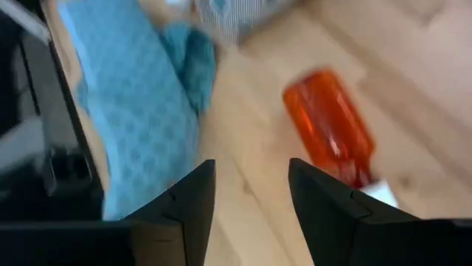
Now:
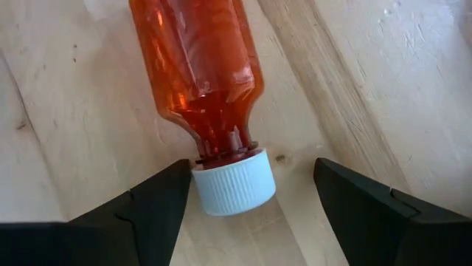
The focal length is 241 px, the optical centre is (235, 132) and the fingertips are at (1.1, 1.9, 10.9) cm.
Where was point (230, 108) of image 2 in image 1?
[356, 160]
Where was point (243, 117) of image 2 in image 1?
[367, 164]
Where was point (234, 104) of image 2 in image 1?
[358, 157]
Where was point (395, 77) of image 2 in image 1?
out of view
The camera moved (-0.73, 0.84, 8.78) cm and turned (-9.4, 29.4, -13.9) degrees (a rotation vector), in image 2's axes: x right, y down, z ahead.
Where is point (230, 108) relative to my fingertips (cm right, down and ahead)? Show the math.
Match in image 1: (356, 160)
Lens distortion: small, but there's too little parallax to triangulate reliably
Depth ≈ 9.2 cm
Right of the camera = (x - centre x) · depth / focal length = (230 - 235) · 9.2 / 241 = -0.2 cm
Down from the camera = (y - centre y) · depth / focal length = (108 - 132) · 9.2 / 241 = -0.9 cm
Offset = (right, down, depth) - fingertips = (-0.2, -0.9, 9.2) - (1.1, 1.9, 10.9) = (-1.3, -2.8, -1.7) cm
Would the fingertips close on that exact spot? no
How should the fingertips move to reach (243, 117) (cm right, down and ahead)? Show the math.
Match in image 1: (367, 164)
Lens distortion: small
With the camera's turn undone = (367, 164) rotated by (9.4, -29.4, 13.9) degrees = (227, 135)
Parallax in y = 135 - 117 = 18 px
Pixels from centre = 135 - 132 = 3 px
Depth = (focal length · move down - pixels from centre · move ahead) / parallax = (241 · 0.84 - 3 · 8.78) / 18 = (202.44 - 26.34) / 18 = 176.1 / 18 = 9.8 cm
Right of the camera = (x - centre x) · depth / focal length = (243 - 235) · 9.8 / 241 = 0.3 cm
Down from the camera = (y - centre y) · depth / focal length = (117 - 132) · 9.8 / 241 = -0.6 cm
Offset = (right, down, depth) - fingertips = (0.3, -0.6, 9.8) - (1.1, 1.9, 10.9) = (-0.8, -2.5, -1.1) cm
Would the fingertips close on that exact spot? no
